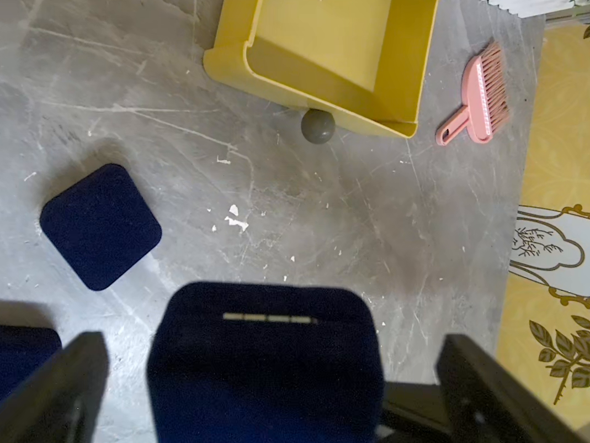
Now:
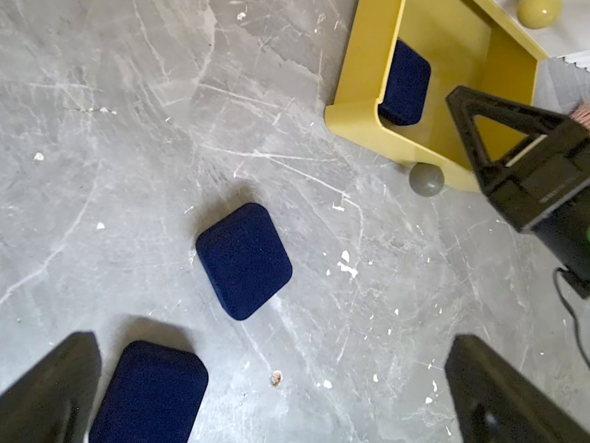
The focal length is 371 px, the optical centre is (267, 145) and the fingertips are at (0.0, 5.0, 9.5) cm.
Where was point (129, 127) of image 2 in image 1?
out of view
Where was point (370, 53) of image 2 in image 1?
out of view
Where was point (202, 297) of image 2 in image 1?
[57, 269]
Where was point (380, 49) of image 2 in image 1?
out of view
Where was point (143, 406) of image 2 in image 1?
out of view
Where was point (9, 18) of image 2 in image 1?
out of view
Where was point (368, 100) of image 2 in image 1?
[240, 43]
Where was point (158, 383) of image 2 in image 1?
[0, 366]
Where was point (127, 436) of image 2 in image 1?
out of view
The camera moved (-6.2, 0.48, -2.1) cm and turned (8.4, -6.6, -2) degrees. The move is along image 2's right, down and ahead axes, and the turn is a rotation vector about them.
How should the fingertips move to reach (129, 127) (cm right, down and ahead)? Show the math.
In image 1: out of view, so can't triangulate
Estimated depth: about 23.1 cm
Right of the camera = (x - centre x) * depth / focal length = (129 - 267) * 23.1 / 371 = -8.6 cm
Down from the camera = (y - centre y) * depth / focal length = (127 - 145) * 23.1 / 371 = -1.1 cm
Offset = (right, down, depth) - fingertips = (-8.6, -1.1, 23.1) - (0.0, 5.0, 9.5) = (-8.6, -6.1, 13.6) cm
Between the fingers? no
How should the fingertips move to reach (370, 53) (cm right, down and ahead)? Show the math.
In image 1: out of view, so can't triangulate
Estimated depth: about 28.6 cm
Right of the camera: about 8.0 cm
Down from the camera: about -6.6 cm
Offset = (right, down, depth) - fingertips = (8.0, -6.6, 28.6) - (0.0, 5.0, 9.5) = (8.0, -11.6, 19.1) cm
Between the fingers? no
